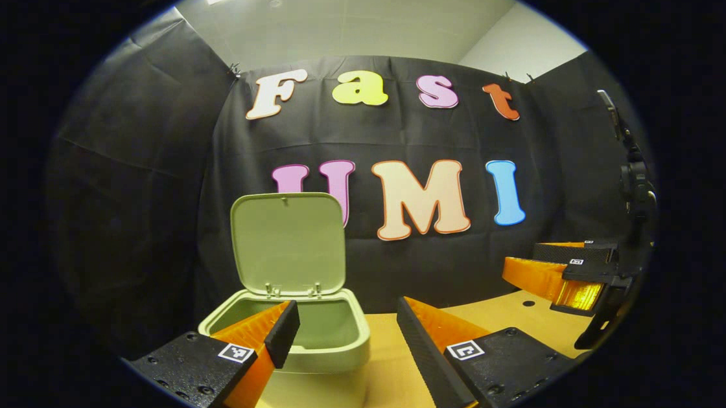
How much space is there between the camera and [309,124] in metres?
0.75

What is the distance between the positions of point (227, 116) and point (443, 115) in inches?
38.42

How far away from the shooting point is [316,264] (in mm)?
345

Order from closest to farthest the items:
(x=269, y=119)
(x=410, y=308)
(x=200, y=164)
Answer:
(x=410, y=308) < (x=200, y=164) < (x=269, y=119)

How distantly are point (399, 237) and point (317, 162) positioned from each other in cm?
42.6

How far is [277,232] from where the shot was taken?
32.7 cm

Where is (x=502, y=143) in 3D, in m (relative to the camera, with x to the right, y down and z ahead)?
(0.626, -0.309, 0.739)

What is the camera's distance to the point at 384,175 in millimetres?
727

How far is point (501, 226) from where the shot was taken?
2.296 feet

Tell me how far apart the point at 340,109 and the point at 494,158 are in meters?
0.68

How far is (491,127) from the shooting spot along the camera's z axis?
0.74 m

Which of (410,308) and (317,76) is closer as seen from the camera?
(410,308)

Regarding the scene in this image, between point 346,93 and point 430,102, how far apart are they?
365 millimetres

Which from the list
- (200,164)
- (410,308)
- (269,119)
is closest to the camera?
(410,308)

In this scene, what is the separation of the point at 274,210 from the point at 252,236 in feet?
0.22

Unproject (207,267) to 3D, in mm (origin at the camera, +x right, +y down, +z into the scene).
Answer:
(-659, 306, 664)

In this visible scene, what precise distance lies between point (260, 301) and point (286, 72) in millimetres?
1079

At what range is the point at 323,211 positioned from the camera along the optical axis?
341 millimetres

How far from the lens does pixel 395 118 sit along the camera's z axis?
75.8 cm

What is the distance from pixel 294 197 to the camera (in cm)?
32.8

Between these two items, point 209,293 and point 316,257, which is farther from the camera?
point 209,293

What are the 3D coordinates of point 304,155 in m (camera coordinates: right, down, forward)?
(-0.218, -0.211, 0.737)
